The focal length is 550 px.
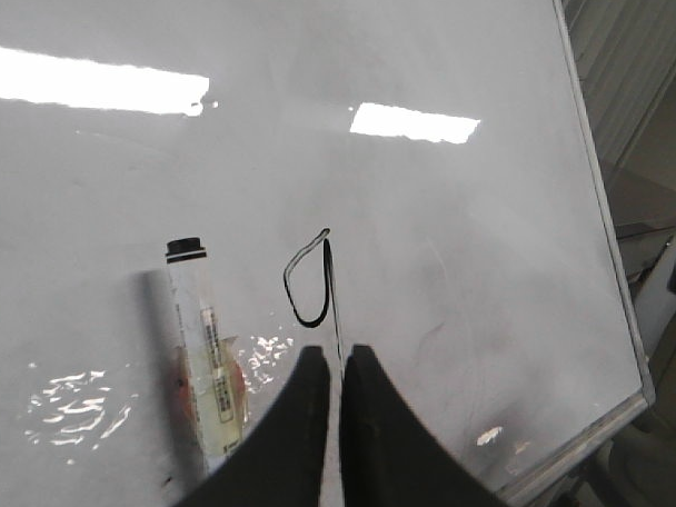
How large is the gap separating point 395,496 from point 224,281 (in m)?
0.195

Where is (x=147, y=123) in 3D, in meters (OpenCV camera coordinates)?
(-0.083, -0.056, 0.237)

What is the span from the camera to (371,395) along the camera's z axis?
0.303 feet

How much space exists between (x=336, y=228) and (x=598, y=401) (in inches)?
13.88

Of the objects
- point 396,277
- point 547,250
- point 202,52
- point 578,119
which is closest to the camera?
point 202,52

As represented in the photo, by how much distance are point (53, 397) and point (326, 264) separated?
0.146 m

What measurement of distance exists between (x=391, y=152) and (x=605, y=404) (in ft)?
1.131

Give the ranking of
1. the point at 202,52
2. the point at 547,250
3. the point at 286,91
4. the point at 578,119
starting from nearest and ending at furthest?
the point at 202,52 → the point at 286,91 → the point at 547,250 → the point at 578,119

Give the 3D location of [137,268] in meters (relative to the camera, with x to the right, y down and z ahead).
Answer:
(-0.082, 0.006, 0.224)

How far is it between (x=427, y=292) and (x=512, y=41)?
30.7 cm

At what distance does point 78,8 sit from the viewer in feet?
0.732

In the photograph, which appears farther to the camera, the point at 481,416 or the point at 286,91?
the point at 481,416

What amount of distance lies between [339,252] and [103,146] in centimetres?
13.6

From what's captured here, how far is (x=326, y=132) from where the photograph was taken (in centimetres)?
31.8

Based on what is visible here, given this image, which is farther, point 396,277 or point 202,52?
point 396,277

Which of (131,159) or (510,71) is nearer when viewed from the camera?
(131,159)

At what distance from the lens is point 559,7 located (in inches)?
25.56

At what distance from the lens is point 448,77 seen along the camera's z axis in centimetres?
43.2

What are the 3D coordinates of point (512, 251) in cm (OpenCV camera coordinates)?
(14.4, -0.2, 45.4)

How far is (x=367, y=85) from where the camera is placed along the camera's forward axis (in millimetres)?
353

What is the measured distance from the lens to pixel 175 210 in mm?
240

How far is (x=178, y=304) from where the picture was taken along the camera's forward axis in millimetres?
211

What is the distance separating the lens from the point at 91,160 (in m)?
0.218
